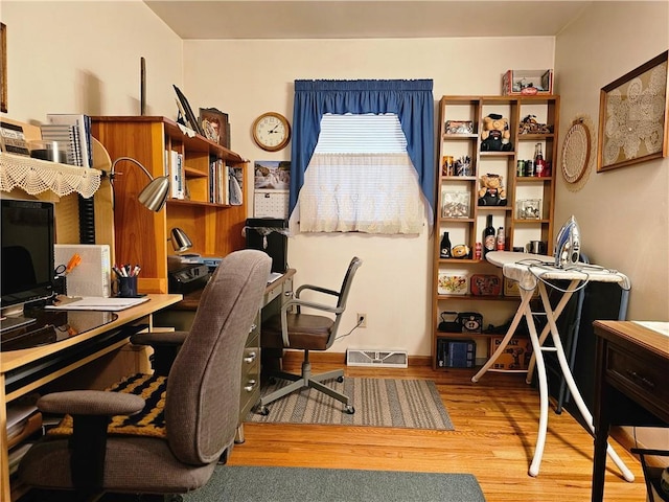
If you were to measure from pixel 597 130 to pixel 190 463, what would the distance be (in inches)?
110

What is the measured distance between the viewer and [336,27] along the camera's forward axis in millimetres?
2996

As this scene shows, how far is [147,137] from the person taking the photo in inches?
77.5

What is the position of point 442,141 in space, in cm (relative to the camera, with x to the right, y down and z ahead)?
(81, -82, 304)

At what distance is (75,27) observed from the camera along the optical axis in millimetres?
2094

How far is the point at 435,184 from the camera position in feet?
10.4

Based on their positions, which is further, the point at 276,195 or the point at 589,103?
the point at 276,195

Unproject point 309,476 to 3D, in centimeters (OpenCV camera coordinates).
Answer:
(-11, 102, 185)

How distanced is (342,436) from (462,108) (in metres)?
2.50

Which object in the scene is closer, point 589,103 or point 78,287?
point 78,287

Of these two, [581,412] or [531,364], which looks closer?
[581,412]

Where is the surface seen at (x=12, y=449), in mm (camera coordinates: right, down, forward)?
(-951, 584, 1198)

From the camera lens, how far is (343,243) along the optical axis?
329 centimetres

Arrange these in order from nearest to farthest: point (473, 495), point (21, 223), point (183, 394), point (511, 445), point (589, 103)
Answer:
1. point (183, 394)
2. point (21, 223)
3. point (473, 495)
4. point (511, 445)
5. point (589, 103)

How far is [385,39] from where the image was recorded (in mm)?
3143

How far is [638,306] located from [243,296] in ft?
6.86

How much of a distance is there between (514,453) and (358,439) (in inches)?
31.3

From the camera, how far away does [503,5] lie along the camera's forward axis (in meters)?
2.65

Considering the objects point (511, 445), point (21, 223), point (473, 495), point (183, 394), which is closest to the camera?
point (183, 394)

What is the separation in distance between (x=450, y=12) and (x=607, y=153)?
1370mm

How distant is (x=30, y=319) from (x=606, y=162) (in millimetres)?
2924

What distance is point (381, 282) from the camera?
10.8ft

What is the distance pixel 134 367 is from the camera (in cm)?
172
